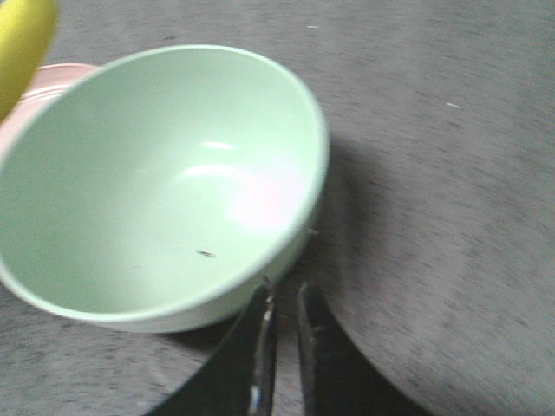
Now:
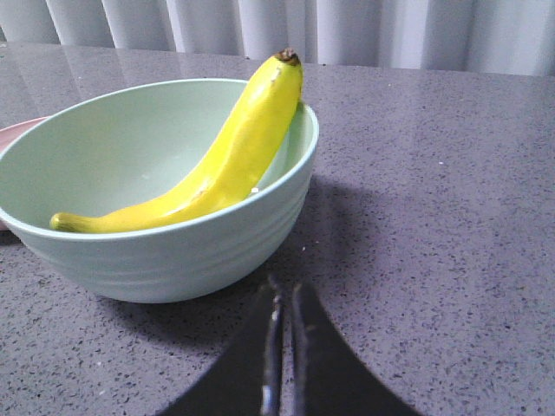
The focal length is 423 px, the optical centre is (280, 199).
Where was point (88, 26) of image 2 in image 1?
out of view
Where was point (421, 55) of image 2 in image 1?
out of view
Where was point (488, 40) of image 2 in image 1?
out of view
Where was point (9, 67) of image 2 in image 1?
out of view
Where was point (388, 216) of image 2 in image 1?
[398, 185]
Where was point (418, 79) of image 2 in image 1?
out of view
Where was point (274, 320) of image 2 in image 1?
on the gripper
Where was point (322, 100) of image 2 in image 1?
[315, 14]
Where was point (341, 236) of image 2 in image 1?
[350, 215]
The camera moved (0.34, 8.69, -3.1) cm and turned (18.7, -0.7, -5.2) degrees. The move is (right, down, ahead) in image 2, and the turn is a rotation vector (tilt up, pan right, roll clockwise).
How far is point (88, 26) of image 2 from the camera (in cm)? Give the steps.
In image 1: out of view, so can't triangulate
Estimated depth ~ 80.4 cm
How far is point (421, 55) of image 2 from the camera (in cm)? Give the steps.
In image 1: out of view, so can't triangulate
Estimated depth ~ 58.5 cm
